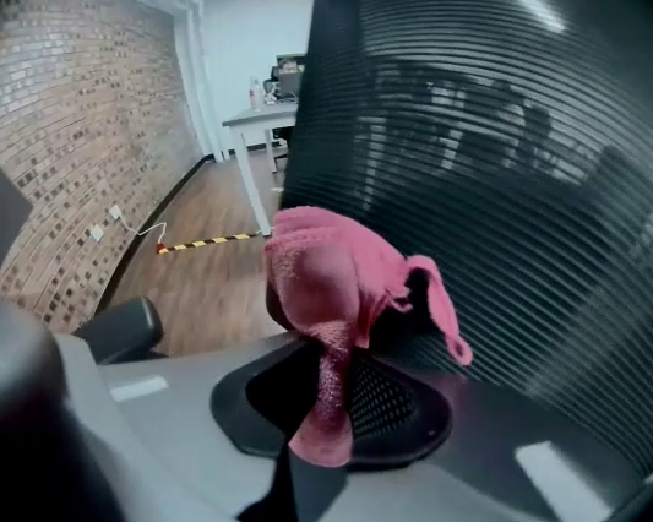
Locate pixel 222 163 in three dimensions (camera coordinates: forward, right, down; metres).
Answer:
(2.258, -1.516, -1.364)

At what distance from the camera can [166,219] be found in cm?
144.6

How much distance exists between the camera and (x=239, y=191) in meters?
1.658

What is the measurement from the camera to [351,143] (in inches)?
3.64

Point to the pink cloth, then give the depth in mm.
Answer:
(337, 289), 93 mm

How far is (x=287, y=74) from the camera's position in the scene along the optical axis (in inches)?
39.48

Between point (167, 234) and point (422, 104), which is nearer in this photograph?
point (422, 104)

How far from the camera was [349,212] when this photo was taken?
103 mm

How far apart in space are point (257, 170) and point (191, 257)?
4.378ft

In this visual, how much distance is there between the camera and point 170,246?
1.207 meters

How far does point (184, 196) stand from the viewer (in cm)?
171.2

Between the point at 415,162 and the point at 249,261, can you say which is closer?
the point at 415,162

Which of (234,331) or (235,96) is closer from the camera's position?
(234,331)

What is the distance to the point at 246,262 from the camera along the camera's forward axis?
1087 millimetres

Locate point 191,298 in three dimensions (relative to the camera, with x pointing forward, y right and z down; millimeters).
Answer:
(937, -770, 226)

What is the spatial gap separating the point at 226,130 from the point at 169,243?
1964 millimetres

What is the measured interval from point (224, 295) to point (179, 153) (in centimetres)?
214.3

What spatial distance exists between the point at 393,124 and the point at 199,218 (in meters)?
1.784
